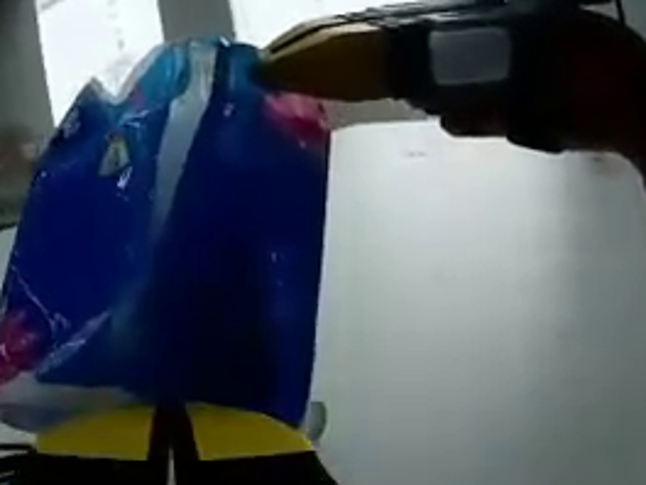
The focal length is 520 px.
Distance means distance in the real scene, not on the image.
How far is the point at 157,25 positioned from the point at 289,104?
3.64m

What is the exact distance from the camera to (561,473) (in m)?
0.25

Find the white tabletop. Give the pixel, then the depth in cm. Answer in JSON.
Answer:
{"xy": [488, 349], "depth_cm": 38.5}

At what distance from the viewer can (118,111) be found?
14.8 cm

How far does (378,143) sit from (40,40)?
4.25m

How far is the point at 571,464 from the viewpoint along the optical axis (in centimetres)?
25.2

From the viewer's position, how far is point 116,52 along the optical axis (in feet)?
11.85

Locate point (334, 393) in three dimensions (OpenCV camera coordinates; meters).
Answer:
(0.012, 0.107, 0.362)

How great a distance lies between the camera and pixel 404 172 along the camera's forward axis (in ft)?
3.32

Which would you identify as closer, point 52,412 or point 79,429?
point 79,429

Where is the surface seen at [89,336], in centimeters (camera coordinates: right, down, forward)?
(-5.3, 2.3, 11.1)

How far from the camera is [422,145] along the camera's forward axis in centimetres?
130.0

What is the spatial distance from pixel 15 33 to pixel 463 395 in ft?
18.25

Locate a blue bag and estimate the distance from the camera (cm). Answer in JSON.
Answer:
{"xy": [170, 238], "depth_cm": 12.3}

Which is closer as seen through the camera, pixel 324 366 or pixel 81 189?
pixel 81 189

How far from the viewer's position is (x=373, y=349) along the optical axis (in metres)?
0.41

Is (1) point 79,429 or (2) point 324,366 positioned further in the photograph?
(2) point 324,366

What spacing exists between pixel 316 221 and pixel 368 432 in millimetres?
207

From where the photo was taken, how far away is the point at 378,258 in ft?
1.97
